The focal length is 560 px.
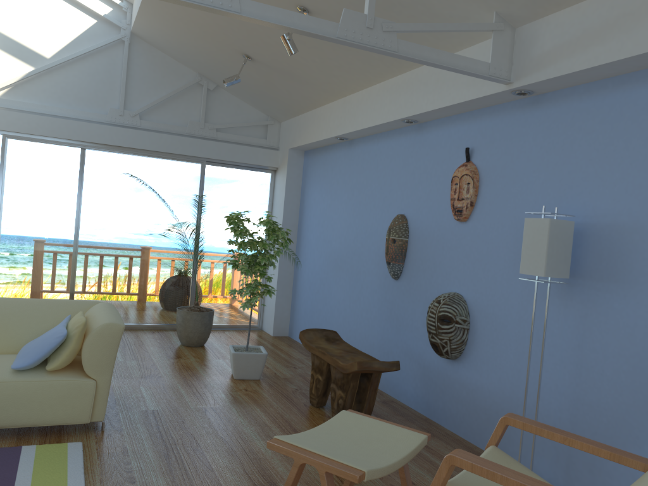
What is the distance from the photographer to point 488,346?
355cm

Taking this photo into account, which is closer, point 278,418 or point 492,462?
point 492,462

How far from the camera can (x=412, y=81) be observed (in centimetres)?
422

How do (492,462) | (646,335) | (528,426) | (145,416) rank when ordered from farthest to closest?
(145,416) > (646,335) > (528,426) > (492,462)

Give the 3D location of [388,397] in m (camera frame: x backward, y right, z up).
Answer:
(-4.49, 0.52, -1.24)

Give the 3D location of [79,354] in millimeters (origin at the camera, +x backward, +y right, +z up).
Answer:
(-3739, -1629, -740)

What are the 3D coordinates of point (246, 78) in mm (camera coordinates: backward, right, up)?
(-5921, -818, 1733)

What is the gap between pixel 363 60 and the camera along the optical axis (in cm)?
442

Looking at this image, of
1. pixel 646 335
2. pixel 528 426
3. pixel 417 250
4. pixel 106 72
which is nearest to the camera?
pixel 528 426

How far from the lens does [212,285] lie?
6.68m

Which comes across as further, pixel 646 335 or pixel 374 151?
pixel 374 151

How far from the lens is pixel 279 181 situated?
22.1 feet

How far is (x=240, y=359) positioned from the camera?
4.59 m

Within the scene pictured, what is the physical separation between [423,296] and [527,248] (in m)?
1.36

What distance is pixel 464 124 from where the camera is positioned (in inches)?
155

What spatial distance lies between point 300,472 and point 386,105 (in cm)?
315

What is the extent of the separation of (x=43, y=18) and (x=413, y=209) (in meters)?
4.35

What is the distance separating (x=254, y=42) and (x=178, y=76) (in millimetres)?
1724

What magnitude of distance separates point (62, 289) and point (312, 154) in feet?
10.1

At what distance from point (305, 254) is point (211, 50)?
2.37 m

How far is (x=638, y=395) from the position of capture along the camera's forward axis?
2.62 metres

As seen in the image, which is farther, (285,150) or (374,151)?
(285,150)

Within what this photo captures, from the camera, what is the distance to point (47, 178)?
5846 mm
